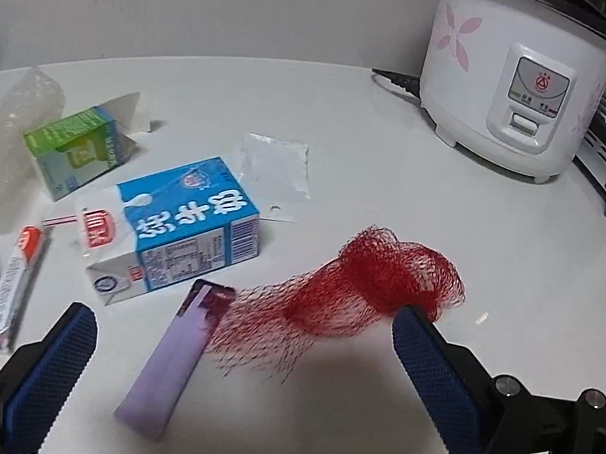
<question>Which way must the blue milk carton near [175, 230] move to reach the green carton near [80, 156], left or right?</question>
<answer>Left.</answer>
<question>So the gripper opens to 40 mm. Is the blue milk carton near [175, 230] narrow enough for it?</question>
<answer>No.</answer>
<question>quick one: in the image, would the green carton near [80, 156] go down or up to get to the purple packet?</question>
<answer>Down.</answer>
